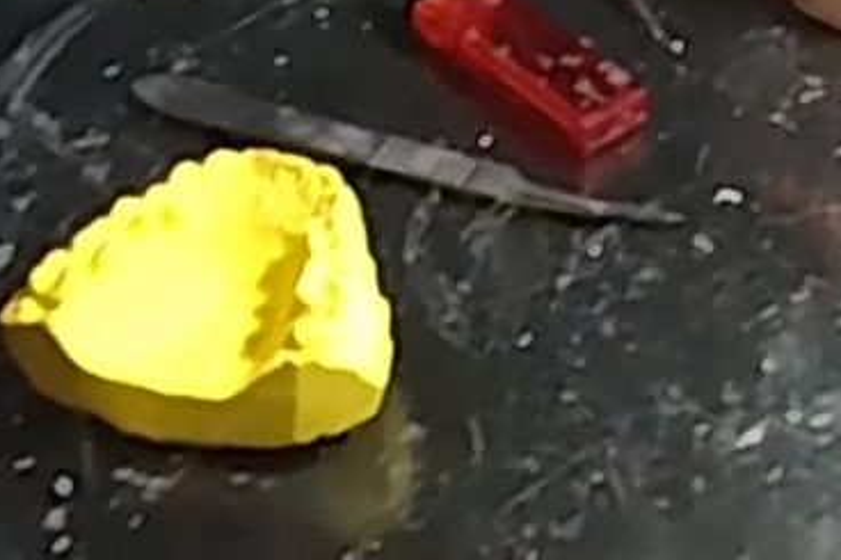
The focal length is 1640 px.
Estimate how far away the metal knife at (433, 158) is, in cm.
38.2
